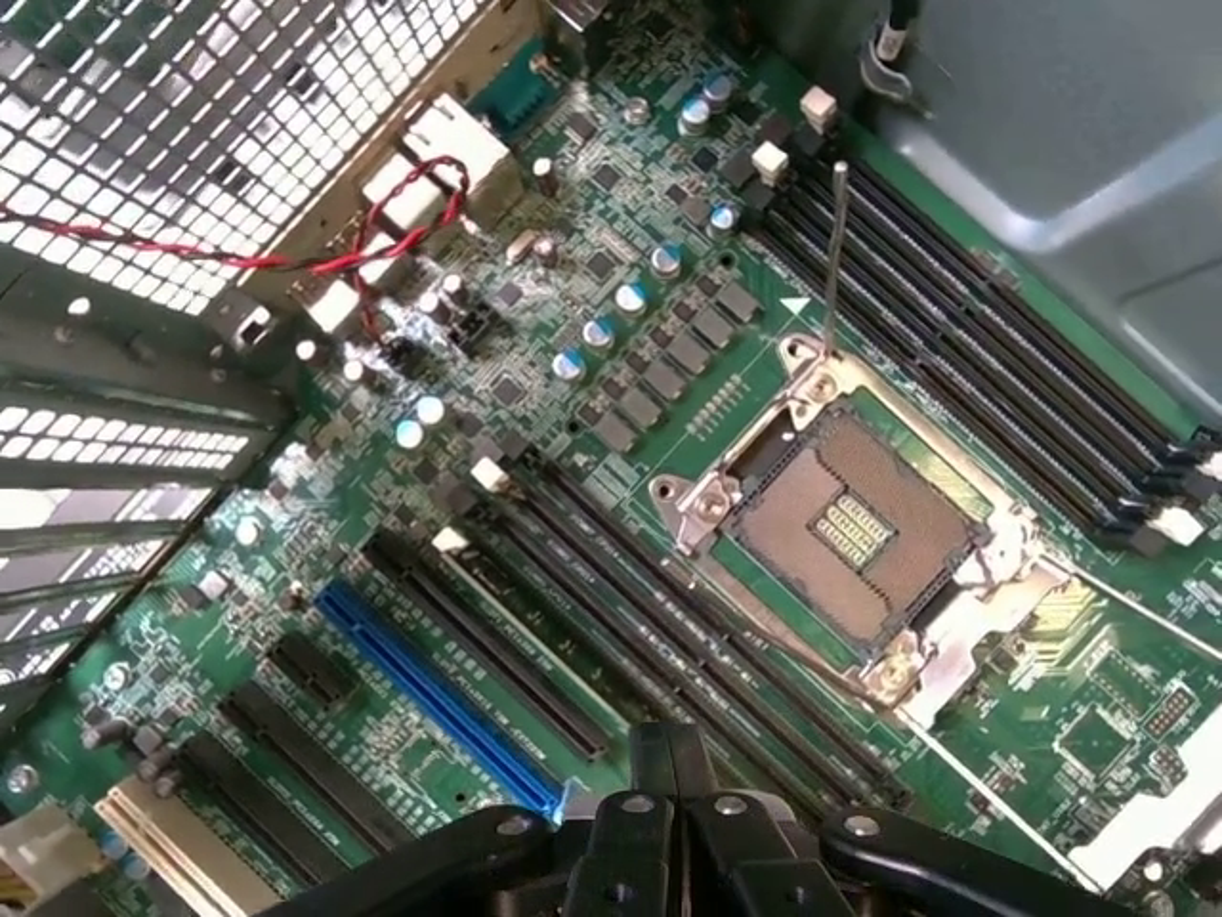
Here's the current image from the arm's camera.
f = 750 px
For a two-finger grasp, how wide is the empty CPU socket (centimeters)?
~6.6 centimetres
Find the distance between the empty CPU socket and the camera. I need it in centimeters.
~21.7 centimetres
